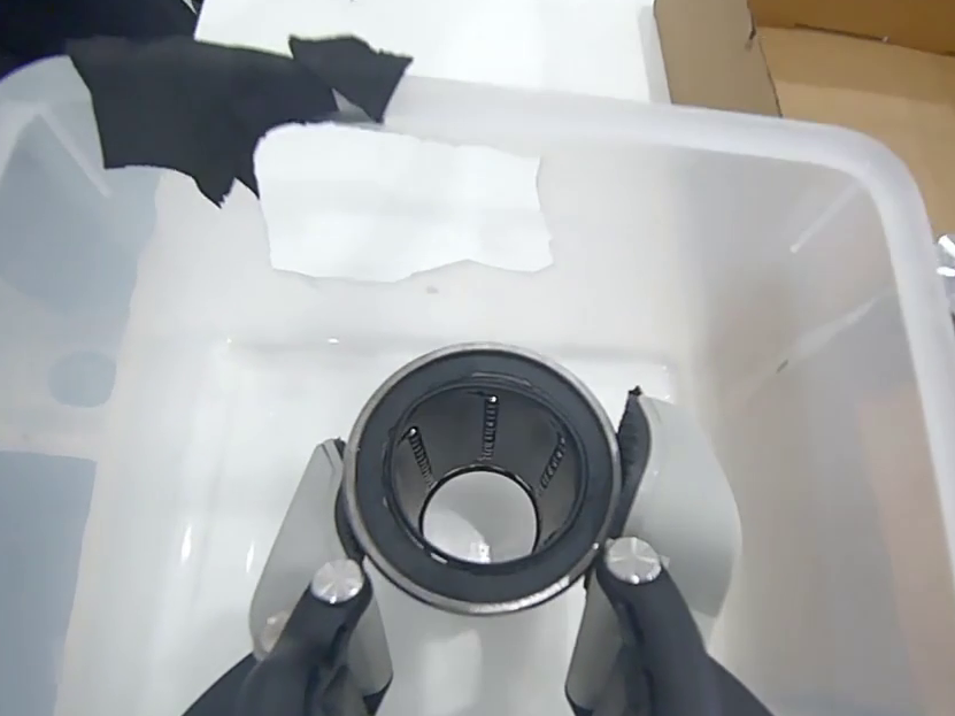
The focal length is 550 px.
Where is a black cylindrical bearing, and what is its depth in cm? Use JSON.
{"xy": [479, 385], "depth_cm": 11.3}
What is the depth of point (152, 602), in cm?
16.7
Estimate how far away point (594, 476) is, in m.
0.105
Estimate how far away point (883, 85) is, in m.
0.262
